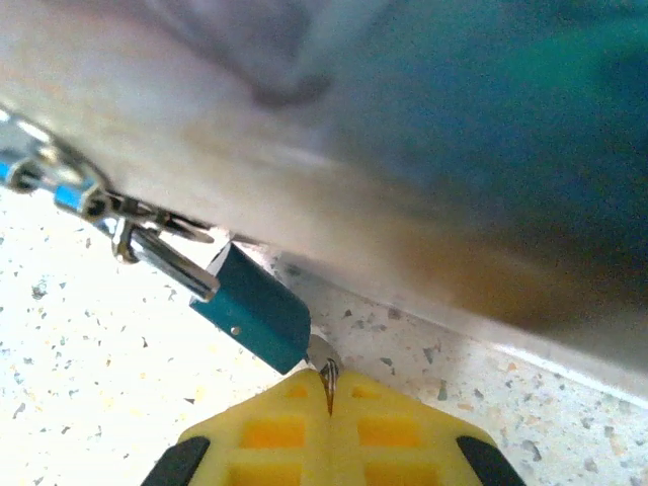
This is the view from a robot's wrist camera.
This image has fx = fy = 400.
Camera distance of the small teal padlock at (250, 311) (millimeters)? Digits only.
78
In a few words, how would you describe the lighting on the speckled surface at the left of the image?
Very bright and overexposed.
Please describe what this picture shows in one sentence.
The picture shows yellow gripper fingers meeting at a small metallic piece beside a teal object with metal hardware, which lies on a pale speckled surface next to a shiny, blurred surface.
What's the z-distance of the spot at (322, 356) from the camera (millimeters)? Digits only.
97
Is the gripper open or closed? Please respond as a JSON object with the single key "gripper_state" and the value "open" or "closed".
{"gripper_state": "closed"}
